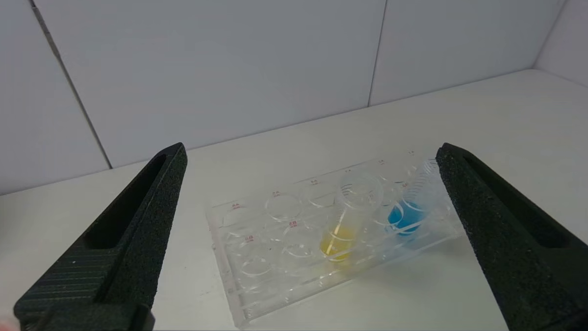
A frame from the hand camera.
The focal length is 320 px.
Prompt: Distance, the spot at (236, 37) to the blue tube near (409, 209)? Report lengths in centimeters. No need to be exact. If something is missing from the image, reply "unknown".
Response: 28 cm

Prompt: How far is it from the spot at (395, 15) over to the spot at (256, 101)? Report lengths in centimeters. No need to be exact.
Response: 23 cm

Prompt: For this image, determine the depth of the yellow tube. Report lengths in centimeters. No need to be exact. If something is missing from the image, reply "unknown".
Response: 29 cm

Prompt: Now find how far the spot at (575, 36) is from the spot at (494, 265). Report lengths in centimeters. No need to be exact.
Response: 71 cm

